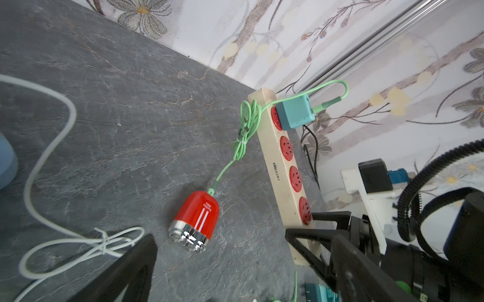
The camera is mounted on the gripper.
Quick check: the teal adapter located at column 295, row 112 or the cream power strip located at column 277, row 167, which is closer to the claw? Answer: cream power strip
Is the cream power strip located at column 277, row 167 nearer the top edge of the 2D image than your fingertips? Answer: yes
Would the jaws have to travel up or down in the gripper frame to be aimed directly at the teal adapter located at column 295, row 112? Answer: up
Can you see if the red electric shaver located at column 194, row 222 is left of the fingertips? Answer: yes
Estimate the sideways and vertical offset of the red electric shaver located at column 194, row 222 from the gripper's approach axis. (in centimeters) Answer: left by 6.3; down by 8.3
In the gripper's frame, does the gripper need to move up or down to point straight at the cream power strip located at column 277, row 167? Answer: down
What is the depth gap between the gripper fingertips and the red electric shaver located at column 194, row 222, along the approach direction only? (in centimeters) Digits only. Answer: 8.6
